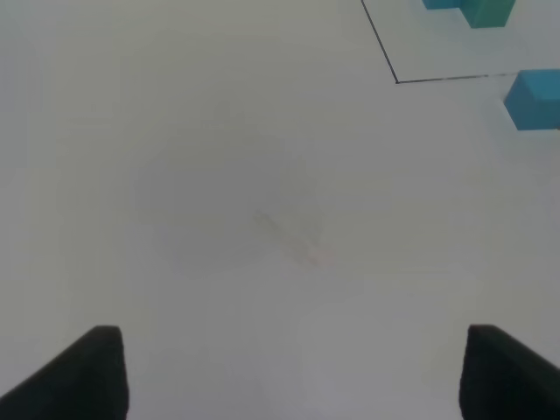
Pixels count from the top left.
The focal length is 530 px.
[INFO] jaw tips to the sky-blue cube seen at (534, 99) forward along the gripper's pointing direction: 0.385 m
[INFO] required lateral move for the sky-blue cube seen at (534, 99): Right
